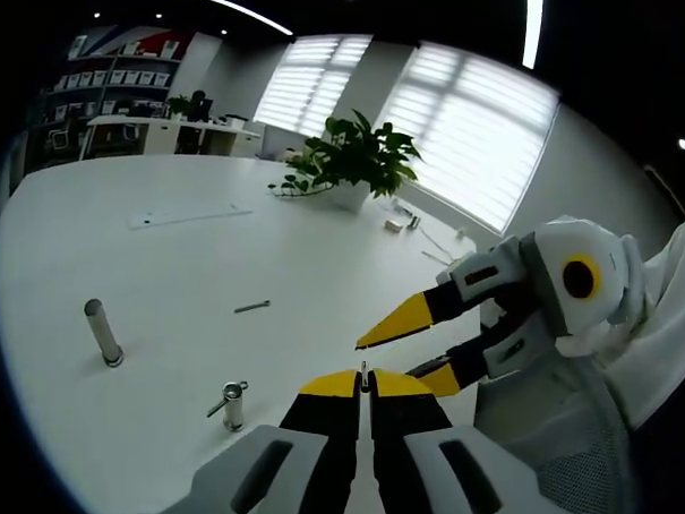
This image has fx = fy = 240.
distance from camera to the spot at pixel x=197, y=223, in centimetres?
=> 39.3 cm
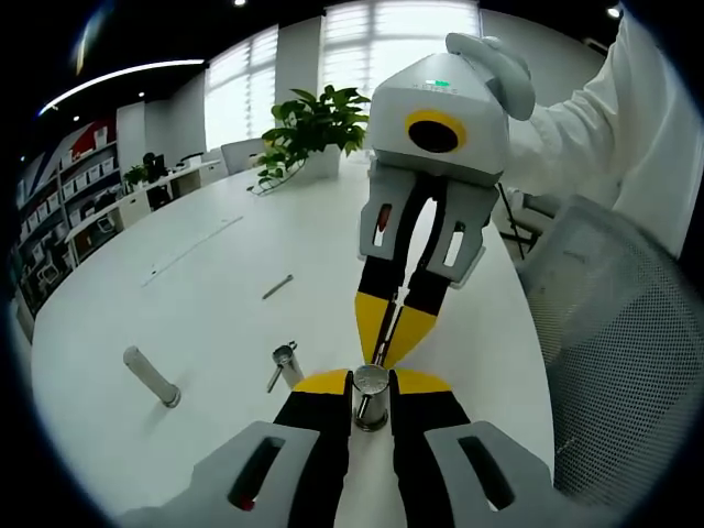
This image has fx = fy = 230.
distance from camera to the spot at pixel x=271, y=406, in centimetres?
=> 15.0 cm
